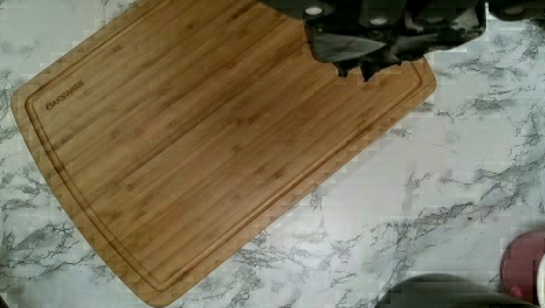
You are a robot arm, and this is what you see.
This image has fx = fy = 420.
Depth to the board seen at (211, 136), please. No need to be exact.
=> About 47 centimeters
the depth at the spot at pixel (467, 99)? No need to be exact.
=> About 48 centimeters
Estimate the distance that separates the spot at pixel (227, 127) and the board seen at (211, 136). No need to be exact.
=> About 2 centimeters
Tell me the distance from the viewpoint to the spot at pixel (477, 229). No need to be exact.
=> About 46 centimeters
What depth would a depth sensor at the camera report for the spot at pixel (107, 58)? No need to be exact.
=> About 48 centimeters
